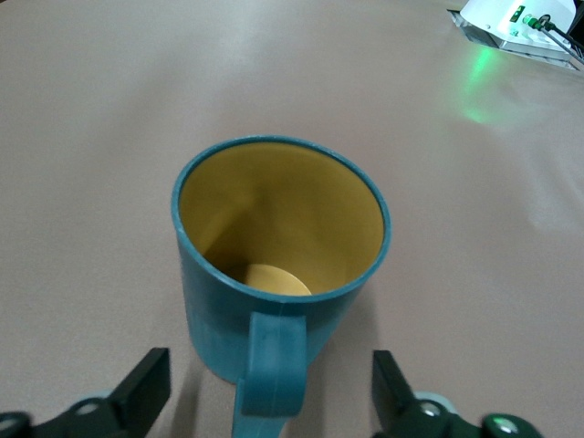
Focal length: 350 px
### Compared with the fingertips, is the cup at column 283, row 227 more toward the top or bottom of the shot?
top

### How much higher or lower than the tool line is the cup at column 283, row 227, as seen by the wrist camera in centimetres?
5.7 up

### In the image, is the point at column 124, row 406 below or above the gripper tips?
below

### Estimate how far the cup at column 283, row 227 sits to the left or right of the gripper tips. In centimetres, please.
0.4 to the right

